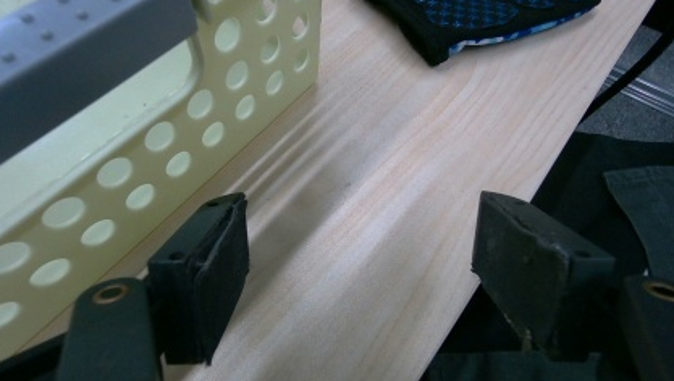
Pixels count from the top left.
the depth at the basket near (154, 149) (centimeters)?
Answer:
Around 9.8 centimeters.
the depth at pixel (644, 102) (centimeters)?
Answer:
Around 124.8 centimeters.
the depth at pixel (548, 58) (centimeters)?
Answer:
Around 17.2 centimeters.
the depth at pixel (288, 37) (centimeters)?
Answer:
Around 11.9 centimeters.
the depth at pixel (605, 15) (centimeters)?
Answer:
Around 18.7 centimeters.
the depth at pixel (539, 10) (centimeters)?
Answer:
Around 16.9 centimeters.
